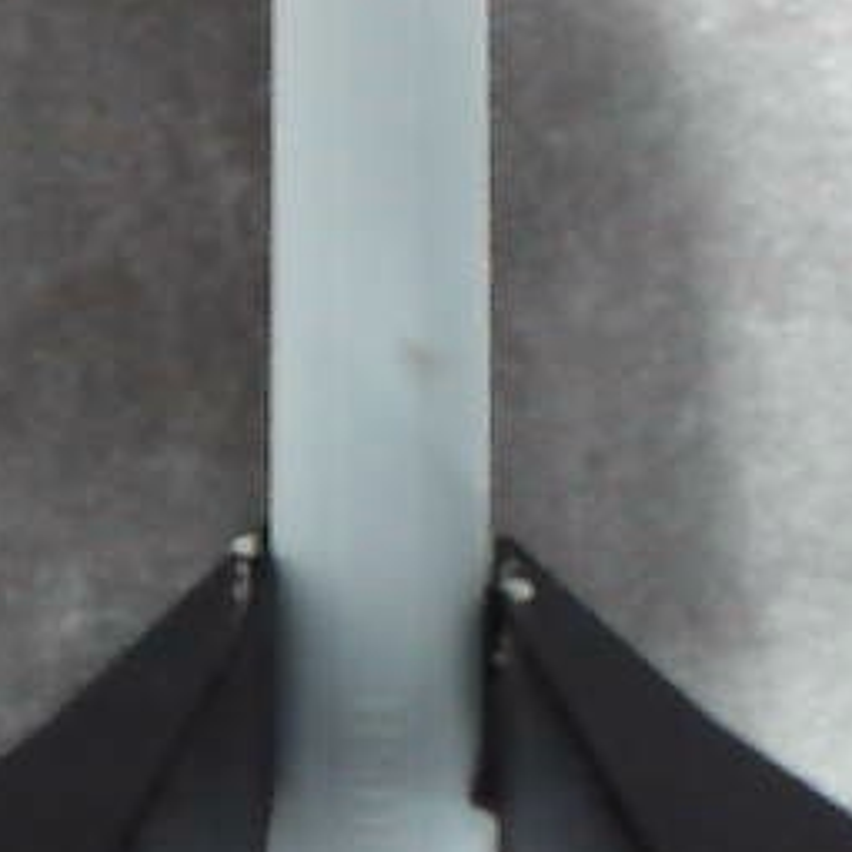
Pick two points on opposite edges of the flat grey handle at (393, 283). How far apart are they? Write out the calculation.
Physical size ≈ 1.7 cm
Opposite edges: (272, 282), (489, 284)
Size in pixels = √((489 - 272)² + (284 - 282)²) = 217 px
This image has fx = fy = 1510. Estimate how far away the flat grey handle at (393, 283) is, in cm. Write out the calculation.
Distance = focal length × physical size / size in pixels = 1510 × 1.7 / 217 = 11.8 cm
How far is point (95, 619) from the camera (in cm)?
14.1
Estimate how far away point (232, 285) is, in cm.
14.8
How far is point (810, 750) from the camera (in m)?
0.151
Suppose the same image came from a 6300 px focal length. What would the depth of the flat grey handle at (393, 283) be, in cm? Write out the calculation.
Distance = focal length × physical size / size in pixels = 6300 × 1.7 / 217 = 49.4 cm
